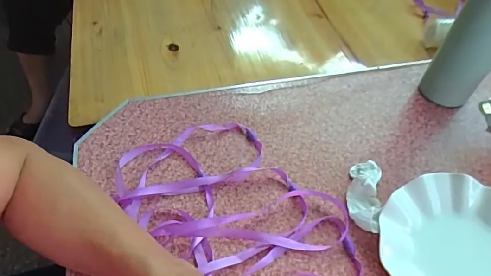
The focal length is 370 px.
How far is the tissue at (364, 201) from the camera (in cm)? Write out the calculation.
Edges: (370, 160), (372, 233)
True span ~ 8.3 cm
Span in the image = sqrt((372 - 370)**2 + (233 - 160)**2) = 73 px
Depth = focal length * true span / span in the image = 370 * 8.3 / 73 = 42.1 cm
